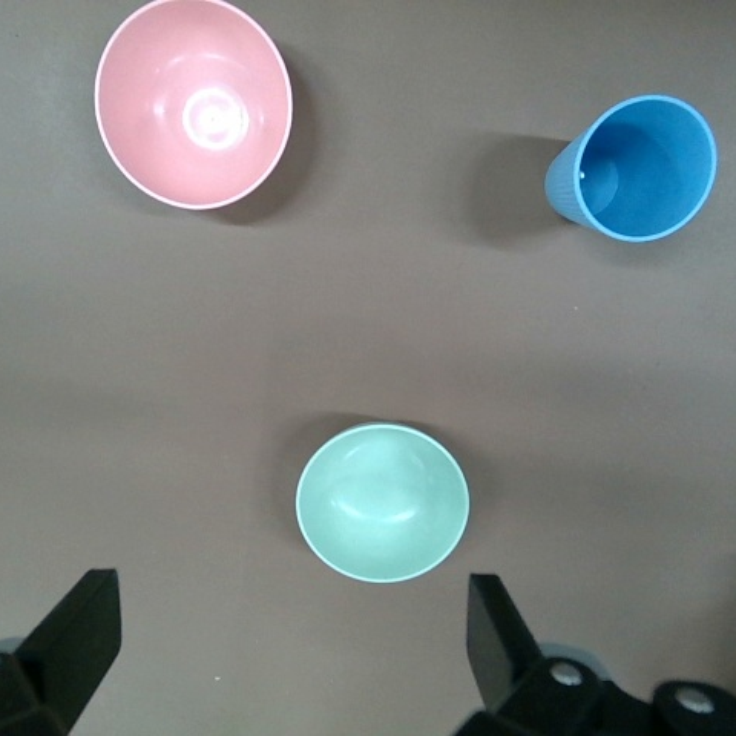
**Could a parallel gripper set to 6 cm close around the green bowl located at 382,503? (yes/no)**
No

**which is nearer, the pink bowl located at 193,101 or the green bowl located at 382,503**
The pink bowl

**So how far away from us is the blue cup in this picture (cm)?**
42.3 cm

